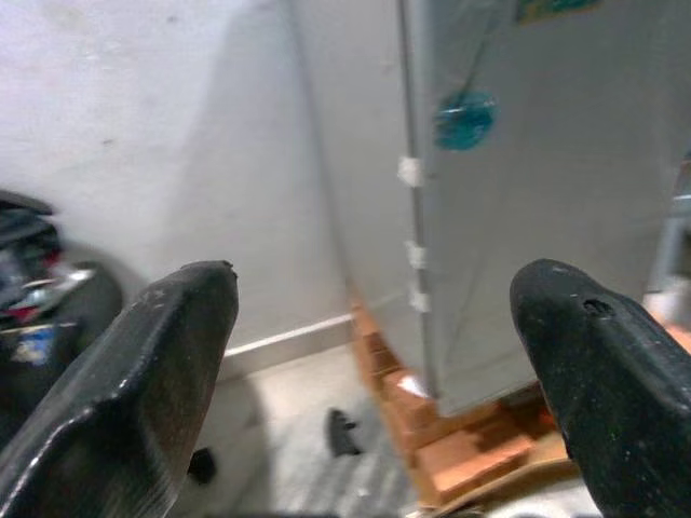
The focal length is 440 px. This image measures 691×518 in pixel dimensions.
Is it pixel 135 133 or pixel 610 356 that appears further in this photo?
pixel 135 133

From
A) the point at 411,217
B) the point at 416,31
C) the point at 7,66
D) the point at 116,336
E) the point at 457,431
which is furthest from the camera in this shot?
the point at 457,431

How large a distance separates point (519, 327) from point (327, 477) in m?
0.966

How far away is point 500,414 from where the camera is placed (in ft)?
3.029

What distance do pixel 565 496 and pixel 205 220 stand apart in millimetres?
925

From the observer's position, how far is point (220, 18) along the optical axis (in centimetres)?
80.7

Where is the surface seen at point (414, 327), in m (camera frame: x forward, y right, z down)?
(0.689, 0.101, 0.114)

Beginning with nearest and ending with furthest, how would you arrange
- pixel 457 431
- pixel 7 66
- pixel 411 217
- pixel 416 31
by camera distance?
1. pixel 416 31
2. pixel 411 217
3. pixel 7 66
4. pixel 457 431

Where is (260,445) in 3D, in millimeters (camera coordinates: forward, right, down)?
(1028, -211, 450)

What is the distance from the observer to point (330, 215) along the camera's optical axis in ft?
3.406

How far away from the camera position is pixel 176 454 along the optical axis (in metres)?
0.069

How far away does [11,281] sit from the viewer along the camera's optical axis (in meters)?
0.763

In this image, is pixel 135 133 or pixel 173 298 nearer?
pixel 173 298

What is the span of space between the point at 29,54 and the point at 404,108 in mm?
682

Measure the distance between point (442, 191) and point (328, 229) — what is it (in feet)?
1.910

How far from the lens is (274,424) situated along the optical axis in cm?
107.0

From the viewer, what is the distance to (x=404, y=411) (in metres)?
0.830

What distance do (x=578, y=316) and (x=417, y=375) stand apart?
71.8 centimetres

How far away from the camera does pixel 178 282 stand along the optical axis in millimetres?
78

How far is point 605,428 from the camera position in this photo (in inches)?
2.67

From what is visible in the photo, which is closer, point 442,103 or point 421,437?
point 442,103

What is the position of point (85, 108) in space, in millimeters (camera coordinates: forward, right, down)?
(805, -489, -270)

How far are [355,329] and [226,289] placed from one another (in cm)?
96.9
